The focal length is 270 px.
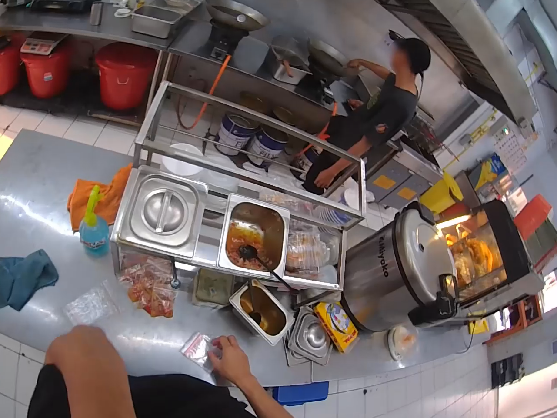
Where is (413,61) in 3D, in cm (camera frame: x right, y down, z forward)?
(72.9, -75.5, 110.9)

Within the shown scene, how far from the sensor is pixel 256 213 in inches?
26.49

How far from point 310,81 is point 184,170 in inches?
58.41

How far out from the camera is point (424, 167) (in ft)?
7.90

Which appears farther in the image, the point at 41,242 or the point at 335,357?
the point at 335,357

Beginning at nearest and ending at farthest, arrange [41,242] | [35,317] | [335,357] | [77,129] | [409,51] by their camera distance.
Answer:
[35,317], [41,242], [335,357], [409,51], [77,129]

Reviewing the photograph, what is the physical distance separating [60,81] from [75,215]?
5.892 feet

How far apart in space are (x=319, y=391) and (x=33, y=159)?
59.72 inches

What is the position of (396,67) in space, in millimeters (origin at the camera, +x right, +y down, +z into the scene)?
(667, -757, 1203)

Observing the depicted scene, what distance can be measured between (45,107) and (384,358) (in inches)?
113.73

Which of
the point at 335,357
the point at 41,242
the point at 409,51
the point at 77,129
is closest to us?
the point at 41,242

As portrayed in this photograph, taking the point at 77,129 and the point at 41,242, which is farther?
the point at 77,129

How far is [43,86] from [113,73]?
652 millimetres

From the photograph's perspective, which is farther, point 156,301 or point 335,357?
point 335,357

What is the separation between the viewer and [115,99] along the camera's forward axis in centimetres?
163.9

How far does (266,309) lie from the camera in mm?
755

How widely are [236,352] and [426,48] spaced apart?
1.52 metres

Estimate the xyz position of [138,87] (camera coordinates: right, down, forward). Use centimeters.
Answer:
(-101.7, -91.7, 163.4)

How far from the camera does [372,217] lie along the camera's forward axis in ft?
10.06

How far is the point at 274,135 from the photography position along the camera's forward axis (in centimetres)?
215.5

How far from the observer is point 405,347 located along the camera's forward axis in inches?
37.96

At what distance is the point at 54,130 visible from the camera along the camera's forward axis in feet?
4.63

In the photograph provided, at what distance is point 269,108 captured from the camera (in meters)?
2.36
